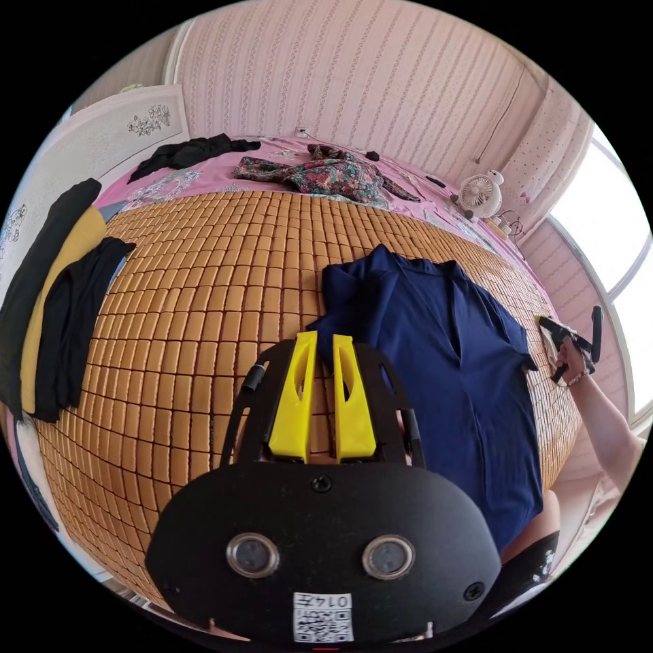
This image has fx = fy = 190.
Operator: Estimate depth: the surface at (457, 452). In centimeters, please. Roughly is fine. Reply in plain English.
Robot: The distance between the lens and the surface at (457, 452) is 17 cm.
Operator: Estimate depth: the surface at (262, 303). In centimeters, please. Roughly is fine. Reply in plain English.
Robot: The distance between the lens and the surface at (262, 303) is 21 cm.
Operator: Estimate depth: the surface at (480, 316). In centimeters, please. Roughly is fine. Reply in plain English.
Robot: The distance between the lens and the surface at (480, 316) is 30 cm.
